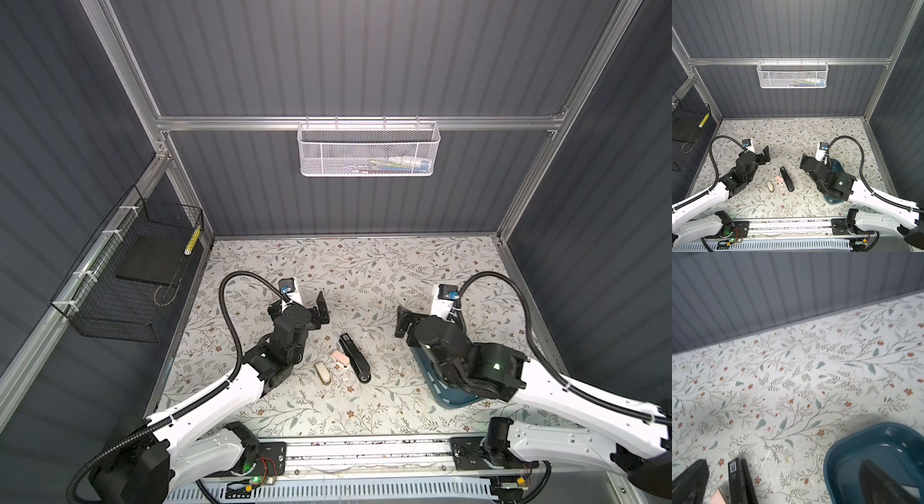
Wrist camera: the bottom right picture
Question: How far is the blue tray located at (834,460) in front of your fingers, counting only the gripper's forward direction in mm? Just the number.
Answer: 131

Question: Would lining up on the blue tray located at (834,460) mean heading right? Write 1 for yes and 0 for no.
Answer: 1

